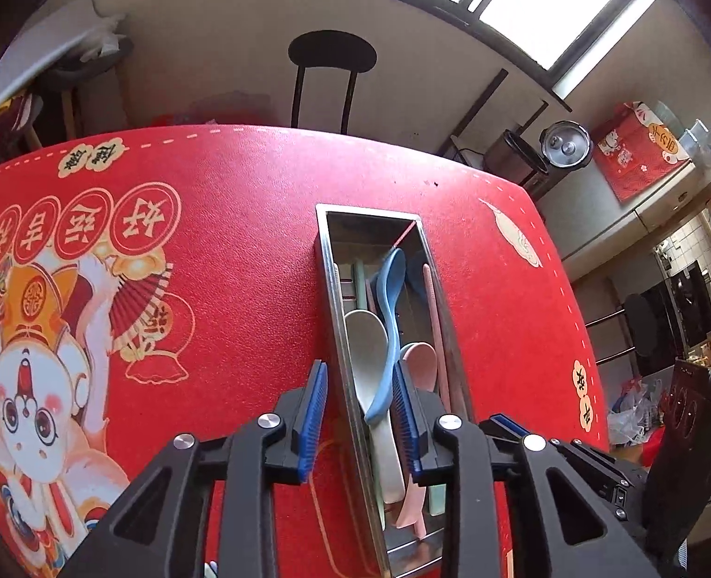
Q: Is pixel (268, 447) less than 1 in out from the lens?
a. No b. Yes
A: a. No
Q: Estimate the distance between the camera and pixel (257, 71).
a. 57.5 in b. 28.3 in
A: b. 28.3 in
Q: Give the depth of pixel (476, 292) relative to the camera.
a. 11.6 in b. 20.0 in
A: a. 11.6 in
Q: how far is it pixel (410, 119) to pixel (320, 309)
a. 45.4 in b. 82.3 in c. 149.3 in
A: a. 45.4 in
Q: Let me know the depth of pixel (410, 119).
a. 92.0 in b. 41.9 in c. 202.0 in d. 19.1 in
A: b. 41.9 in
Q: Next, the distance between pixel (268, 447) and pixel (136, 445).
a. 10.8 in b. 5.8 in
A: b. 5.8 in
